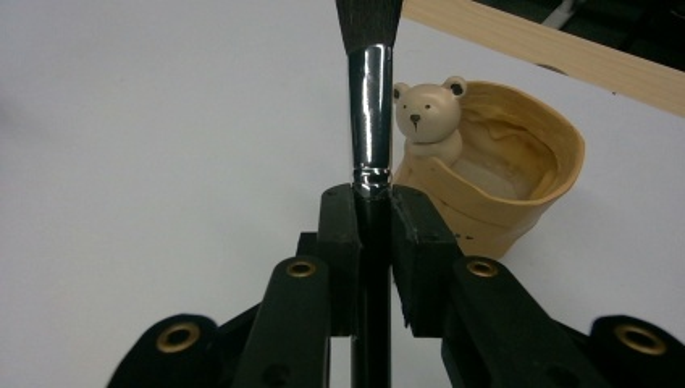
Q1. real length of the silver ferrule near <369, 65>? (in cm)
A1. approximately 3.7 centimeters

